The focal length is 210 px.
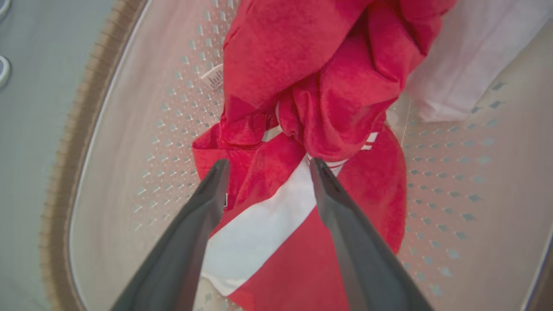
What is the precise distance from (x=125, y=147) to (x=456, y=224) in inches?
8.63

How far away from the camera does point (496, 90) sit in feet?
0.393

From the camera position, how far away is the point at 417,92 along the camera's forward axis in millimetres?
165

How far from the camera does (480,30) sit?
0.121 meters

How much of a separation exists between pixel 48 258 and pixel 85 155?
0.057 metres

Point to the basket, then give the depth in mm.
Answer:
(142, 143), 159 mm

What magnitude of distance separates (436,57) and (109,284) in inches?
10.24

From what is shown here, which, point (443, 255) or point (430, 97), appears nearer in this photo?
point (443, 255)

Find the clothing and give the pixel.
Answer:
(328,86)

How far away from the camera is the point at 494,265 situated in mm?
93

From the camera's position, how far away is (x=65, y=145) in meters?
0.108

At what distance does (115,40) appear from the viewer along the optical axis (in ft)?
0.380

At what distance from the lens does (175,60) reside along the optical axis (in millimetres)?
161

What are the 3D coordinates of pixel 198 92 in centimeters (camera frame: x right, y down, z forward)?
(-7.2, -5.2, 19.5)

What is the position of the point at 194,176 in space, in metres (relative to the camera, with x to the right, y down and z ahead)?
(-0.088, 0.030, 0.225)

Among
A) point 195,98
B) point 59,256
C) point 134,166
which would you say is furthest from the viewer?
point 195,98

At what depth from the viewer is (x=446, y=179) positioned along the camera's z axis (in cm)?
13.9

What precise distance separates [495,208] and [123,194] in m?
0.228

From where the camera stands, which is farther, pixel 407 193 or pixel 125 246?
pixel 407 193
